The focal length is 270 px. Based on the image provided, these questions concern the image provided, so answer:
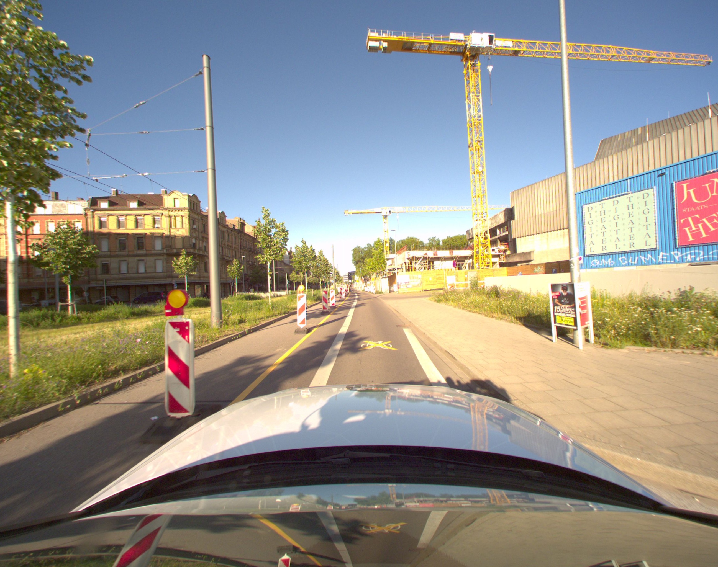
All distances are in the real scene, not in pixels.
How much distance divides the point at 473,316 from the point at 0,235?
73.3 m

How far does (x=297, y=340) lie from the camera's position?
770 cm

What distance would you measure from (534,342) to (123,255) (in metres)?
61.2

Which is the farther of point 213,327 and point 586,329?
point 213,327

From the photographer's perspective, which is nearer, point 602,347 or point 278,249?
point 602,347

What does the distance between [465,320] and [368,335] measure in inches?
147

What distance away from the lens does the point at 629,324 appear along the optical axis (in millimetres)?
5875

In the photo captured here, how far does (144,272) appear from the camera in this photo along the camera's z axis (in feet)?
154

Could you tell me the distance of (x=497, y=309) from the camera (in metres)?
10.1

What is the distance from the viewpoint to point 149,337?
788 centimetres

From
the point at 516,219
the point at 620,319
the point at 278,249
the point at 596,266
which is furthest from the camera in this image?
the point at 516,219

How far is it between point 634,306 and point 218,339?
35.8ft

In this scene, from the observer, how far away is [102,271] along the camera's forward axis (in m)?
46.7

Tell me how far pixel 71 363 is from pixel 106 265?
5845 centimetres

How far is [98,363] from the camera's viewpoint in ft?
14.5

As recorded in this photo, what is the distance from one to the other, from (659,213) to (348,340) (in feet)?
81.5

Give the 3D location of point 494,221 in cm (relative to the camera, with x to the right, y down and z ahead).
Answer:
(3009, -1376, 6191)

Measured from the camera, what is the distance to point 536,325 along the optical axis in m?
7.46

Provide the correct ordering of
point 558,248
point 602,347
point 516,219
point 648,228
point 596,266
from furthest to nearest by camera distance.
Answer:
point 516,219 > point 558,248 > point 596,266 > point 648,228 > point 602,347

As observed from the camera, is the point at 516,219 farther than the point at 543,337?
Yes

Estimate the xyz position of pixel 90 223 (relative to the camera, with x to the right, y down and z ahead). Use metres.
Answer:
(-46.86, -9.85, 46.00)

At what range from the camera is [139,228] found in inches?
1851

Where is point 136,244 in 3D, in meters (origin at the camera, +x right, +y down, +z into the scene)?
(-39.96, -6.43, 47.10)
